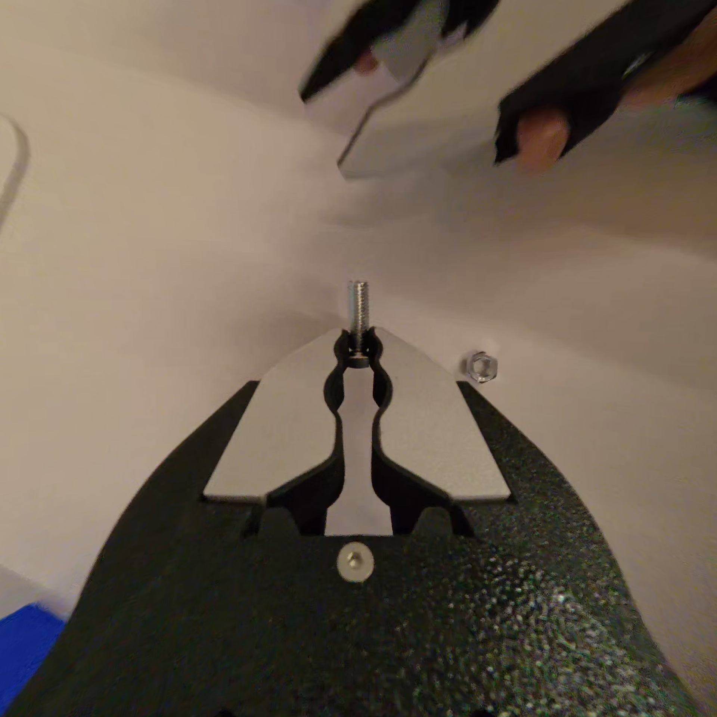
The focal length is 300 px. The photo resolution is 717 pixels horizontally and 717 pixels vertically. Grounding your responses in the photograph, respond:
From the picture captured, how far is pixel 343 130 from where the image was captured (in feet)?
0.634

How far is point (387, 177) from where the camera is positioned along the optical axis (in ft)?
0.620

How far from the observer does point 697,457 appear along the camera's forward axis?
16.5 centimetres

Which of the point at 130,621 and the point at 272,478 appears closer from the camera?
the point at 130,621

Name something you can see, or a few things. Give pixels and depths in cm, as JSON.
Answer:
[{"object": "silver bolt", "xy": [358, 310], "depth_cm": 13.0}, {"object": "white table", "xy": [155, 271], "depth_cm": 19.9}, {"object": "silver nut", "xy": [481, 366], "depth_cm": 17.8}, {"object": "blue bin", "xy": [27, 628], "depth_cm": 17.5}]

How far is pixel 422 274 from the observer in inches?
7.24

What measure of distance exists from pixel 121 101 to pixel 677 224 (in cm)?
36.3

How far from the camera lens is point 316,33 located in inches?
7.78

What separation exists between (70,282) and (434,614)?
0.907 ft

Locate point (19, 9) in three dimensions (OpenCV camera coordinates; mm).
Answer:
(-246, -254, 219)

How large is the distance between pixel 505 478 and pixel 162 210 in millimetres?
246

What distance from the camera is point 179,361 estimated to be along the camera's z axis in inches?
7.66

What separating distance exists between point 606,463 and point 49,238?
38.1 cm

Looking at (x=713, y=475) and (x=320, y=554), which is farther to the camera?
(x=713, y=475)

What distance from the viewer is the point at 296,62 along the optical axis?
198 mm

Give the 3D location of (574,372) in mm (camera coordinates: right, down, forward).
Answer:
(124, 8, 173)

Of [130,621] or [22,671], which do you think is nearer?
[130,621]

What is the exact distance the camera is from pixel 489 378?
17.3cm
